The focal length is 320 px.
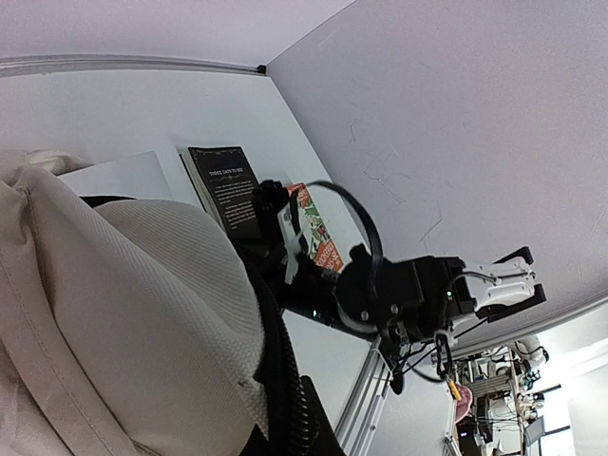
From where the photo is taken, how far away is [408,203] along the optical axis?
32.74 inches

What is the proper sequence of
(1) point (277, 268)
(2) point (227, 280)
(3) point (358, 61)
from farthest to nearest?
(3) point (358, 61), (1) point (277, 268), (2) point (227, 280)

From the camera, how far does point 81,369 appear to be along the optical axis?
193mm

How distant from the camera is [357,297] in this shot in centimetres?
25.8

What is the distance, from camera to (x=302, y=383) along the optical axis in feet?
0.278

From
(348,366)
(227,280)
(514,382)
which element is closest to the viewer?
(227,280)

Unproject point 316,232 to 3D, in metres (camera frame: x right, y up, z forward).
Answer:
(0.042, -0.020, 0.646)

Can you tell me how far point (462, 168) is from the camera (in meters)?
0.740

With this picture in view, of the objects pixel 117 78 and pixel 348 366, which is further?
pixel 348 366

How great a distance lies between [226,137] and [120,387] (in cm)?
48.8

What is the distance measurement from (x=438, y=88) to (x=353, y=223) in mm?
422

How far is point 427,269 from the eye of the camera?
309 millimetres

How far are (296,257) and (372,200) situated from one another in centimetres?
58.8

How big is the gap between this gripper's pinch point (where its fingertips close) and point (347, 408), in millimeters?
537

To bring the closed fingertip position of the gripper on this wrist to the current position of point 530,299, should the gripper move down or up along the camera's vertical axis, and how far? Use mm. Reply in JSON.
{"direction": "down", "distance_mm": 62}

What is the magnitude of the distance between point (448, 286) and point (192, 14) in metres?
0.575

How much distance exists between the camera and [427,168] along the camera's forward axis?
30.77 inches

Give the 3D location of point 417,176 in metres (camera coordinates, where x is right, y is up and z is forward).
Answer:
(0.317, 0.120, 0.798)

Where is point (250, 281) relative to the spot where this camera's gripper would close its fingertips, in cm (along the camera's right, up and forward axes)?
(-1.7, 3.0, 2.5)

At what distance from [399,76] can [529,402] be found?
9.738 ft

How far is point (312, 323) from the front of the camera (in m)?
0.560

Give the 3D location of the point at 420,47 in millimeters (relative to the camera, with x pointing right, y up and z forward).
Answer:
(310, 435, 684)

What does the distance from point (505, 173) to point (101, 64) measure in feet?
2.934

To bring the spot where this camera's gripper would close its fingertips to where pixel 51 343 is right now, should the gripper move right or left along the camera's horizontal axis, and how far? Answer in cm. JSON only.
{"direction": "left", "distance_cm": 18.4}

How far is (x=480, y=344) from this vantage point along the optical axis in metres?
0.853

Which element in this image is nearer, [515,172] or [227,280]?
[227,280]

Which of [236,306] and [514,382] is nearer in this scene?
[236,306]
